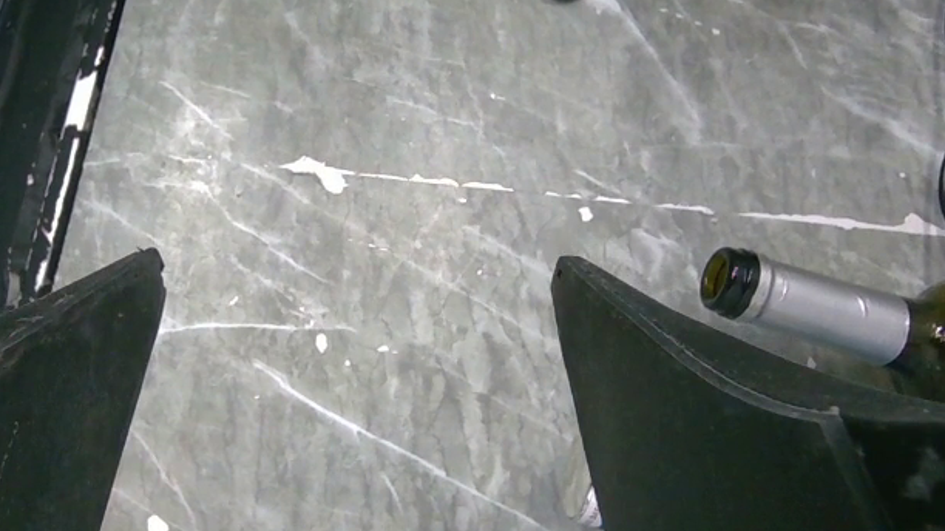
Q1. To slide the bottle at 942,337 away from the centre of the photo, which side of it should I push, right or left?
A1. left

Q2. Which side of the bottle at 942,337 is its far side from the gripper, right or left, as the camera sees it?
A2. right

